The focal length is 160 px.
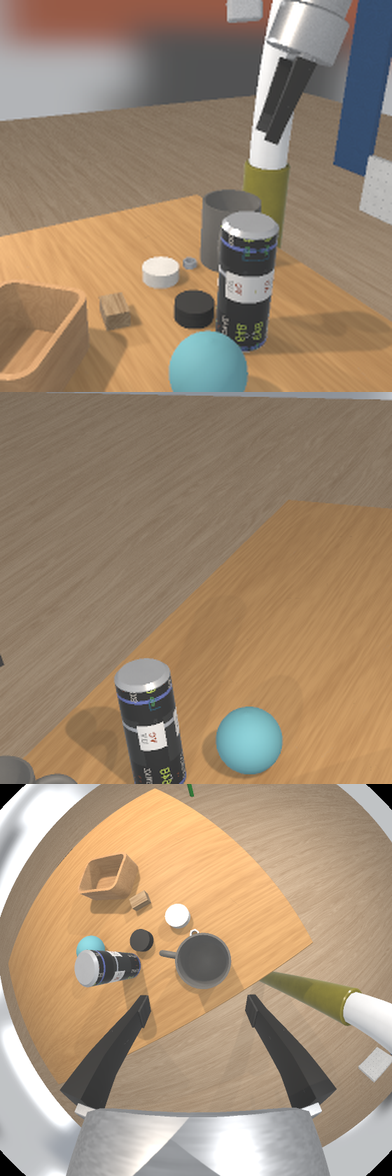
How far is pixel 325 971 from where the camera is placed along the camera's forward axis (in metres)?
1.053

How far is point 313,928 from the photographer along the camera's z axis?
103.4cm

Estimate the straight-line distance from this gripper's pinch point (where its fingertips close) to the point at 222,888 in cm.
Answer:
24.9

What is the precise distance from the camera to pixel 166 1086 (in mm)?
1376

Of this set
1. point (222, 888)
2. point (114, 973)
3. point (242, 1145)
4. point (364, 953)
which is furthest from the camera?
point (364, 953)

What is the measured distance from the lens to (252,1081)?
1.243 m

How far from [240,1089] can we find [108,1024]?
1473 mm

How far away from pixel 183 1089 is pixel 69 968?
1.515m

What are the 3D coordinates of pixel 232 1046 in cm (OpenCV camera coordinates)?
(29.8, 55.2, 123.4)

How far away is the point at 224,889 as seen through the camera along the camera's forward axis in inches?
10.83

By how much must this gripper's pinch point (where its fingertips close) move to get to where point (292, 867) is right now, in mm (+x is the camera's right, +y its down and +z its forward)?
(838, -1000, 860)

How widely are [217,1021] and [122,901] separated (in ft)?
3.603

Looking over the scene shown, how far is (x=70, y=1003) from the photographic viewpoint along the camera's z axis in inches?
14.16

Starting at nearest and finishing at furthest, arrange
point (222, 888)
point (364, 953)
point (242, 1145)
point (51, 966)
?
point (242, 1145)
point (222, 888)
point (51, 966)
point (364, 953)

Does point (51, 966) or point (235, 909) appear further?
point (51, 966)

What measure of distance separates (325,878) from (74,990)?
1912 mm

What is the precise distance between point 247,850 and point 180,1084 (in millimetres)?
2244

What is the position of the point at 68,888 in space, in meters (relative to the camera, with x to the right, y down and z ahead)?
(-0.391, -0.279, 0.327)

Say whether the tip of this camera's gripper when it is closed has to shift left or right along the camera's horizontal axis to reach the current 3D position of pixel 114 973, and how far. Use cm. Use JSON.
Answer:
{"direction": "left", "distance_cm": 12.6}

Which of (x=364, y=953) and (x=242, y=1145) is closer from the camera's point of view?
(x=242, y=1145)

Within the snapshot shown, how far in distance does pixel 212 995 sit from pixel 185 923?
142mm

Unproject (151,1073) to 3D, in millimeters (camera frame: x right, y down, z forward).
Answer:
(-442, 930, 1380)

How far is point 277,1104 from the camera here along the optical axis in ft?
4.057

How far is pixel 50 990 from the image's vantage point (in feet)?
1.221

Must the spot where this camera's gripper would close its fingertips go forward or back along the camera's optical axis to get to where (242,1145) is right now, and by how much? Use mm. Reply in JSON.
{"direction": "back", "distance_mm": 115}

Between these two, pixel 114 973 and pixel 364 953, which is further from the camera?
pixel 364 953

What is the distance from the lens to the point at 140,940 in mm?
288
